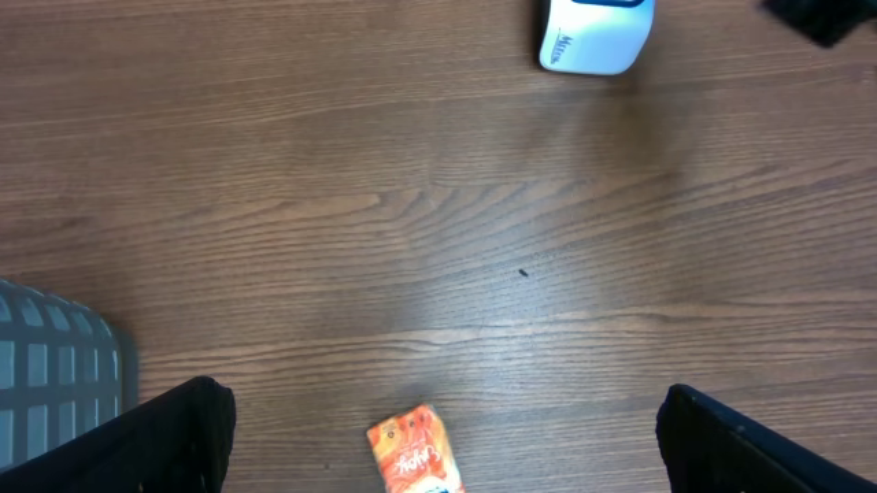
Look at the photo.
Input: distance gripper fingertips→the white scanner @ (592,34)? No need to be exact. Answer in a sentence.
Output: The straight-line distance between the gripper tips and the white scanner @ (592,34) is 39 cm.
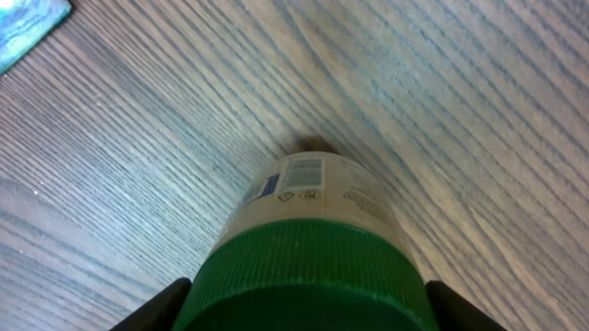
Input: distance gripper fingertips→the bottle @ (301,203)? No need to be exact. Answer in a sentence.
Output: The straight-line distance between the gripper tips and the bottle @ (301,203) is 3 cm.
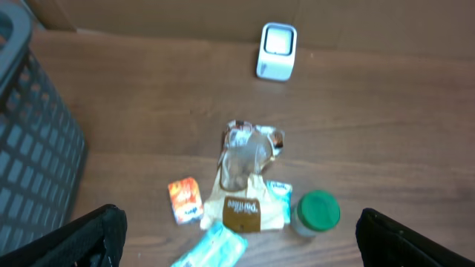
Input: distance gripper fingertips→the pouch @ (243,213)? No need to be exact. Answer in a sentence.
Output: The straight-line distance between the gripper tips and the pouch is 35 cm.
